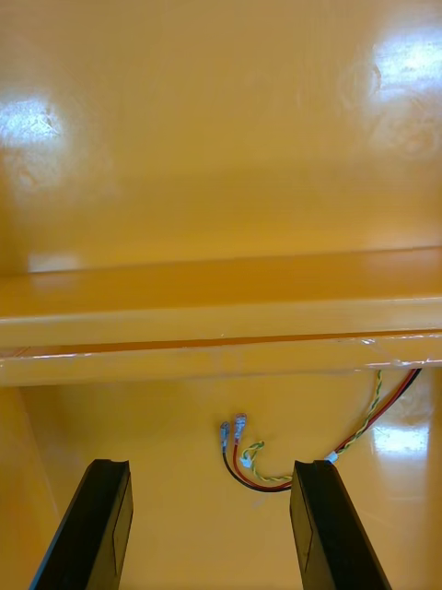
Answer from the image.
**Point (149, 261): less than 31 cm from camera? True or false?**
True

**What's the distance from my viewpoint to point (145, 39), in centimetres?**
17.8 cm

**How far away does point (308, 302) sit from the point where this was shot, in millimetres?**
144 mm

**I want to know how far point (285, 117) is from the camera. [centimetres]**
18.4 cm

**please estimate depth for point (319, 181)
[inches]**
7.6 in

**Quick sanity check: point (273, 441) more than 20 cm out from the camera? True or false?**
True

